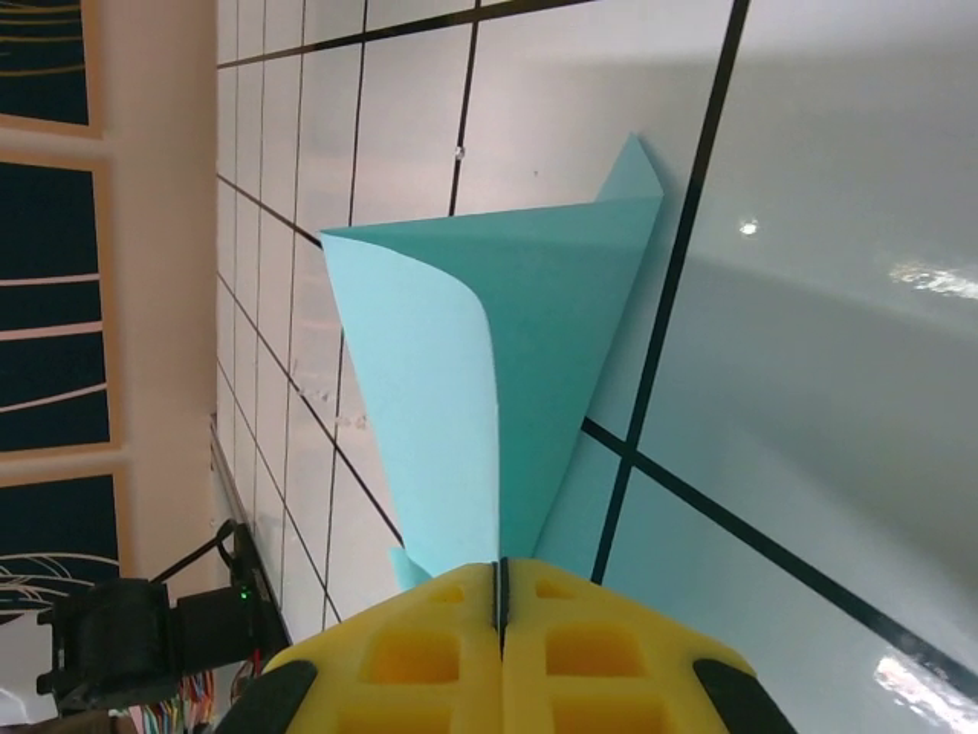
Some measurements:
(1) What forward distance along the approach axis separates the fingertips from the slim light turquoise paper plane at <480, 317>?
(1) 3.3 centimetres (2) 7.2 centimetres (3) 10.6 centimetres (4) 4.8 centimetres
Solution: (1) 3.3 centimetres
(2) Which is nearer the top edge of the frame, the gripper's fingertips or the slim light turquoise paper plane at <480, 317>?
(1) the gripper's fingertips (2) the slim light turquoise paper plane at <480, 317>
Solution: (2) the slim light turquoise paper plane at <480, 317>
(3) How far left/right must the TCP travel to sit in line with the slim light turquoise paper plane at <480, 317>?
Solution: 0.4 centimetres to the left
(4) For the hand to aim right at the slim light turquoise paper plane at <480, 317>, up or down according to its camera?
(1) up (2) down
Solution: (1) up
